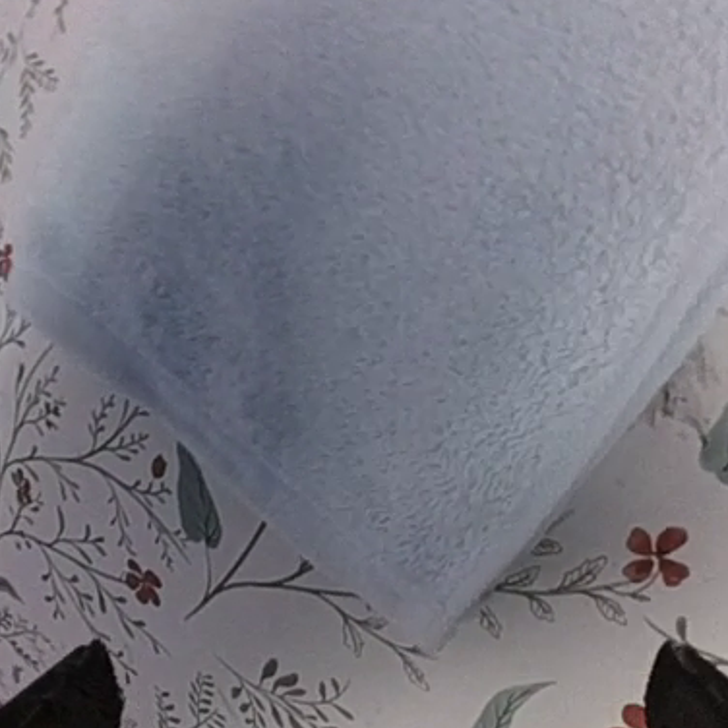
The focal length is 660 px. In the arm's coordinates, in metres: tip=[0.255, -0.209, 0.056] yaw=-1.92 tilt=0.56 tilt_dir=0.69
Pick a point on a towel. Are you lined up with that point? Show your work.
Towel: at (401, 182)
Spot straight below the gripper: (497, 557)
Gap right in the picture ≈ -0.023 m
Gap up in the picture ≈ 0.080 m
Picture right, in the arm's axes = (cos(yaw), sin(yaw)) = (cos(-1.92), sin(-1.92)) = (-0.342, -0.940)
Picture up, in the arm's axes = (-sin(yaw), cos(yaw)) = (0.940, -0.342)
Move = gap right × picture right + gap up × picture up = -0.023 × (-0.342, -0.940) + 0.080 × (0.940, -0.342) = (0.083, -0.006) m
New position = tip + move = (0.255, -0.209) + (0.083, -0.006) = (0.338, -0.215) m
Distance to move = √(0.083² + (-0.006)²) = 0.083 m
Lined up (within 0.02 m)? 0.083 ≥ 0.02, so no
